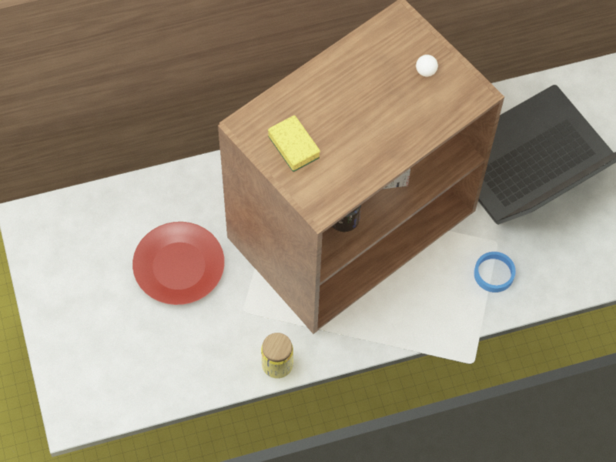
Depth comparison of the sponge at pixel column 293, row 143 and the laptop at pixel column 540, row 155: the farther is the laptop.
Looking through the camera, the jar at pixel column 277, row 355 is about 10.0 feet away.
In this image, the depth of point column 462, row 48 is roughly 11.8 feet.
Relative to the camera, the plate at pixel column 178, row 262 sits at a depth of 10.7 feet.
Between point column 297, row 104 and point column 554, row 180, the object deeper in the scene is point column 554, row 180.
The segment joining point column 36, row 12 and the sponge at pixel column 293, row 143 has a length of 2.1 feet.
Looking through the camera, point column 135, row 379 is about 10.3 feet away.
